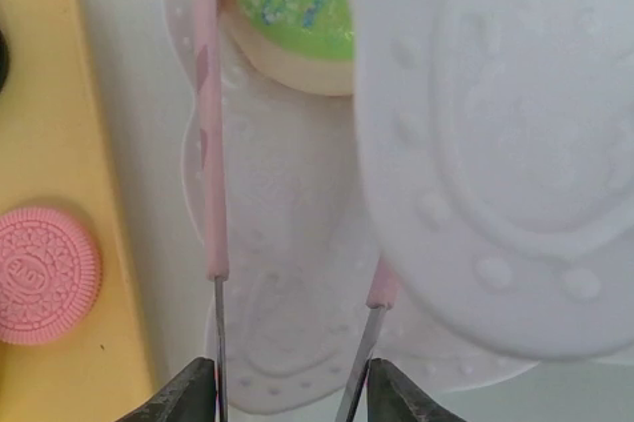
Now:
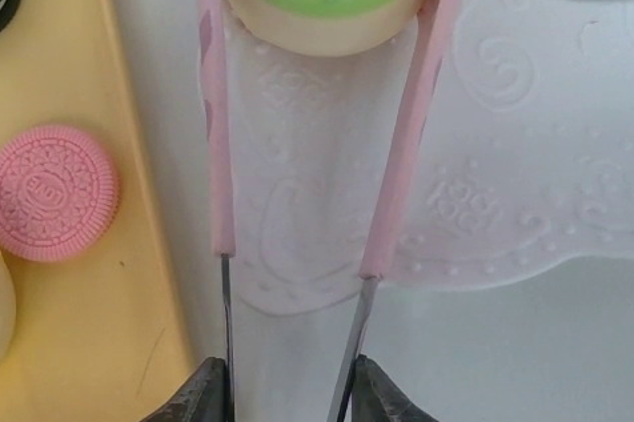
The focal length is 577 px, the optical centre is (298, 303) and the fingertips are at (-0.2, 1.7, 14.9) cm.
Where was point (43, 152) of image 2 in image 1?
[25, 234]
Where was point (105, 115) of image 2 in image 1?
[89, 196]
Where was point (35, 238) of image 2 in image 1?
[15, 322]
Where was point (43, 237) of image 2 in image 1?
[23, 321]
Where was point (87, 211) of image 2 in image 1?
[68, 295]
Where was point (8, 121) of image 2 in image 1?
out of view
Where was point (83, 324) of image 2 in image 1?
[62, 407]
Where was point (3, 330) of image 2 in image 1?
out of view
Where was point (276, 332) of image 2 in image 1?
out of view
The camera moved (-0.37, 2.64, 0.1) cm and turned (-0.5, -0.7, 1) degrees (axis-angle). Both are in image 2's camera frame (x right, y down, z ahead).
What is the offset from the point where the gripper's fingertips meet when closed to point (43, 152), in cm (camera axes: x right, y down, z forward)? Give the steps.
In image 1: (25, 234)
Lens distortion: small
With the camera's turn undone = (25, 234) rotated by (0.5, 0.7, -1) degrees = (32, 234)
Disparity in y = 234 − 152 = 82 px
Pixels from centre = 234 − 303 = -69 px
Depth = (focal length × move down − pixels from centre × move ahead) ÷ disparity = (577 × 2.64 − (-69) × 0.1) ÷ 82 = (1523.28 − (-6.9)) ÷ 82 = 1530.18 ÷ 82 = 18.7 cm
Right of the camera = (x − centre x) × depth ÷ focal length = (43 − 298) × 18.7 ÷ 577 = -8.3 cm
Down from the camera = (y − centre y) × depth ÷ focal length = (152 − 303) × 18.7 ÷ 577 = -4.9 cm
Offset = (right, down, depth) − fingertips = (-8.3, -4.9, 18.7) − (-0.2, 1.7, 14.9) = (-8.1, -6.6, 3.8) cm
If I closed now, would that point be between the fingertips? no
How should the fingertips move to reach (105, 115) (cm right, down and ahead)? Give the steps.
In image 1: (89, 196)
Lens distortion: small
With the camera's turn undone = (89, 196) rotated by (0.5, 0.7, -1) degrees = (95, 195)
Disparity in y = 195 − 115 = 80 px
Pixels from centre = 195 − 303 = -108 px
Depth = (focal length × move down − pixels from centre × move ahead) ÷ disparity = (577 × 2.64 − (-108) × 0.1) ÷ 80 = (1523.28 − (-10.8)) ÷ 80 = 1534.08 ÷ 80 = 19.2 cm
Right of the camera = (x − centre x) × depth ÷ focal length = (105 − 298) × 19.2 ÷ 577 = -6.4 cm
Down from the camera = (y − centre y) × depth ÷ focal length = (115 − 303) × 19.2 ÷ 577 = -6.3 cm
Offset = (right, down, depth) − fingertips = (-6.4, -6.3, 19.2) − (-0.2, 1.7, 14.9) = (-6.2, -8.0, 4.3) cm
If I closed now, would that point be between the fingertips? no
